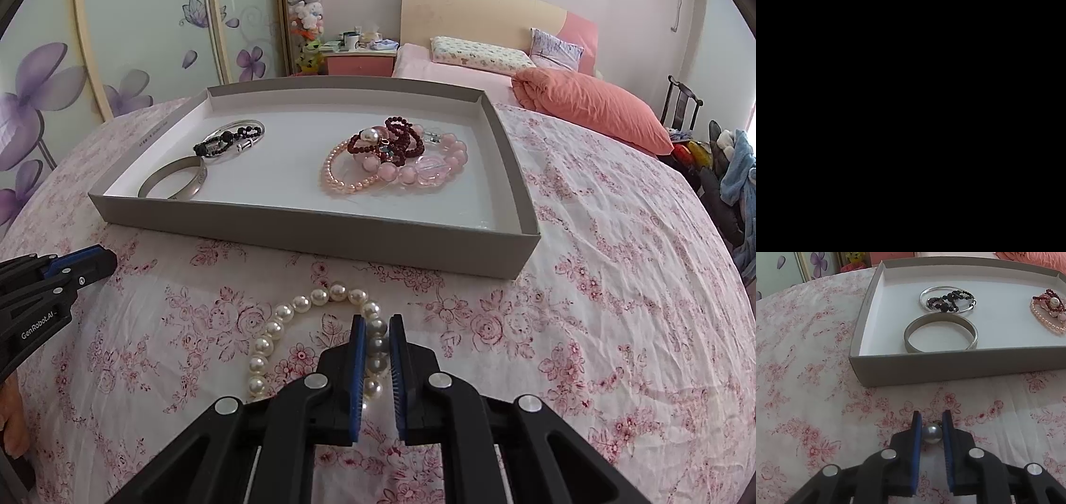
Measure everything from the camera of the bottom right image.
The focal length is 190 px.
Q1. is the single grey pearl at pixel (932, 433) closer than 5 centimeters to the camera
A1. nope

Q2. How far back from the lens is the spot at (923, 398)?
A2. About 14.1 centimeters from the camera.

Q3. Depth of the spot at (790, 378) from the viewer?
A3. Around 16.6 centimeters.

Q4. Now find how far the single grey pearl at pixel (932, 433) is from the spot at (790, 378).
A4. Somewhere around 14.9 centimeters.

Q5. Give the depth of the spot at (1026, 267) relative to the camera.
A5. Its depth is about 24.1 centimeters.

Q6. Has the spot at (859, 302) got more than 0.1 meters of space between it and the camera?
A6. yep

